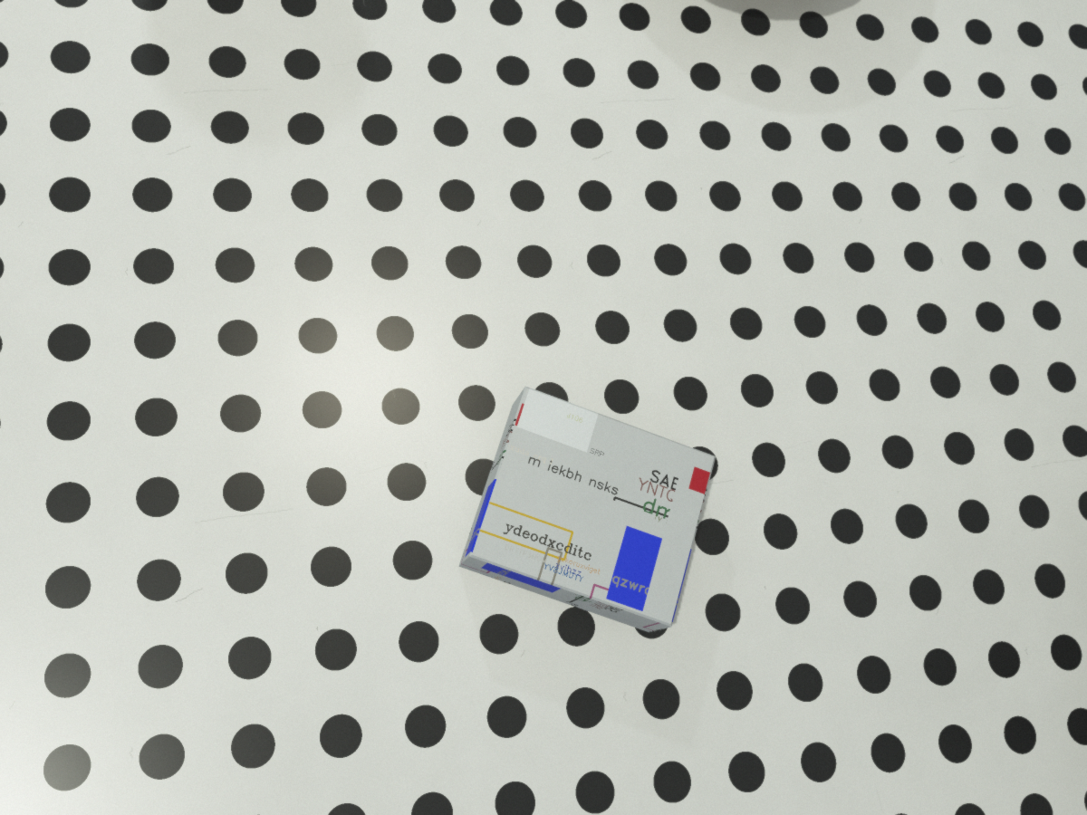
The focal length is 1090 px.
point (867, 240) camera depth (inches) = 20.6
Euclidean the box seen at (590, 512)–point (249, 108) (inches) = 9.0
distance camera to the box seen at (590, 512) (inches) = 16.7
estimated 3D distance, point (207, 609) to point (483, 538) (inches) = 4.2
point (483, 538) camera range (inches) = 16.2
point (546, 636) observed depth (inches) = 17.2
